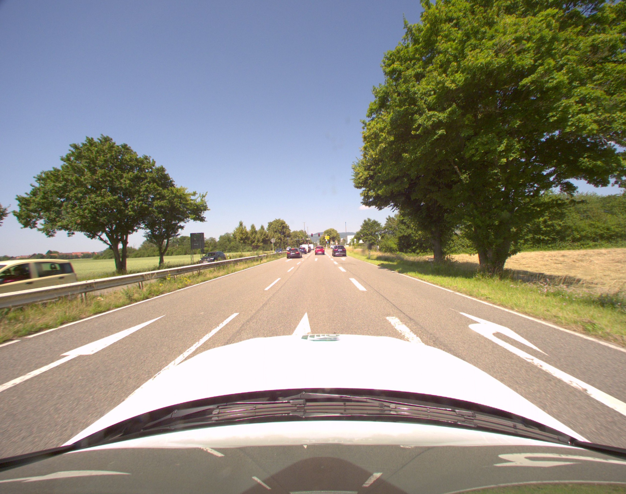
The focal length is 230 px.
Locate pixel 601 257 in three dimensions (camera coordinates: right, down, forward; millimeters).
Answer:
(28027, 1188, 23080)

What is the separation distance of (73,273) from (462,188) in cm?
1551

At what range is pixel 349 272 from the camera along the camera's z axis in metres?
13.3

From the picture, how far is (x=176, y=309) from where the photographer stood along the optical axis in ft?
19.5

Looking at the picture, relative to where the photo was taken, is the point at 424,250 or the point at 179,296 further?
the point at 424,250

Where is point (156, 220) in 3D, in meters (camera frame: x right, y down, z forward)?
(-18.07, -2.75, 26.22)

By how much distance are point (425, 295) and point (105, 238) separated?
29989 millimetres

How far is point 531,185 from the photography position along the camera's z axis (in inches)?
376

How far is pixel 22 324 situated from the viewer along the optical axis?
4479 mm

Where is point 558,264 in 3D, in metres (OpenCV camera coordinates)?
(22.23, 1.71, 21.55)

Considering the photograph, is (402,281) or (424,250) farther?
(424,250)

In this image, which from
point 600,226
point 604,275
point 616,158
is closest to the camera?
point 616,158

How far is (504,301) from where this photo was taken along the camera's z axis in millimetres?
5754

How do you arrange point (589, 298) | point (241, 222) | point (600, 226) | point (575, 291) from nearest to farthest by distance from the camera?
point (589, 298) < point (575, 291) < point (600, 226) < point (241, 222)

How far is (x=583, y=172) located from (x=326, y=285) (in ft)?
34.1

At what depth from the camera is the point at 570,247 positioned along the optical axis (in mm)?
39447

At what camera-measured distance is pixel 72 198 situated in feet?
69.4

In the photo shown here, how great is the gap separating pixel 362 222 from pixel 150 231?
50.4m

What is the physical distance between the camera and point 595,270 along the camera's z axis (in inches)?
675

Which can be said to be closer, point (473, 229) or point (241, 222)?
point (473, 229)

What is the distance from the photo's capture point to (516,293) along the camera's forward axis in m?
7.01

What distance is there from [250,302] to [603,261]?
104 ft

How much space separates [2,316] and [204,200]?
28161 millimetres
